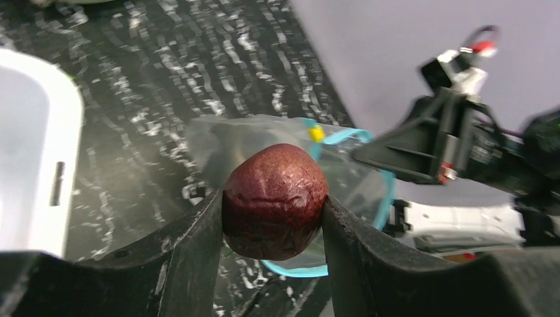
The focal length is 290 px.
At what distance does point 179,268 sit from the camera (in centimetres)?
7.4

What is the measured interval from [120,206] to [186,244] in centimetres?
36.2

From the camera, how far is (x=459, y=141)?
0.952ft

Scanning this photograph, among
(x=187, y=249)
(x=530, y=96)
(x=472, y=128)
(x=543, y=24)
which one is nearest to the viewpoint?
(x=187, y=249)

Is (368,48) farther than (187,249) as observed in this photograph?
Yes

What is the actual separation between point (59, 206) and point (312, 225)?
0.22 metres

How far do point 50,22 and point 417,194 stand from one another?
0.91 meters

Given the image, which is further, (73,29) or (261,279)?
(261,279)

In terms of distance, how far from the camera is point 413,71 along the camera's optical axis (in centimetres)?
71.4

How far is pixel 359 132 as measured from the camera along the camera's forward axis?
314mm

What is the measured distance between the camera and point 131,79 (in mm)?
443

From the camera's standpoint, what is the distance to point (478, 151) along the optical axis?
30.0cm

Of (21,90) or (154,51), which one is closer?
(21,90)

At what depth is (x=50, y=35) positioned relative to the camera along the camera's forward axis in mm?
385

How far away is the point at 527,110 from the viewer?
611mm

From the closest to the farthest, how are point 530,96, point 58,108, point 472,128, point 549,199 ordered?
1. point 58,108
2. point 472,128
3. point 549,199
4. point 530,96

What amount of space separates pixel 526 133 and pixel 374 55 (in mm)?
521

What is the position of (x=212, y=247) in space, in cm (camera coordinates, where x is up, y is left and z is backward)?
(-3.4, 2.6, -11.3)

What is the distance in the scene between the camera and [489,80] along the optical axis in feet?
2.06

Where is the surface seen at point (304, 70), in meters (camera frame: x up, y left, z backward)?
(0.223, -0.063, -0.740)

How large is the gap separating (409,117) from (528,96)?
461 millimetres

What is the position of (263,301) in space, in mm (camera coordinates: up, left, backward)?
(-243, 28, -493)

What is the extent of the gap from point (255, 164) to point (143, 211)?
0.33 meters
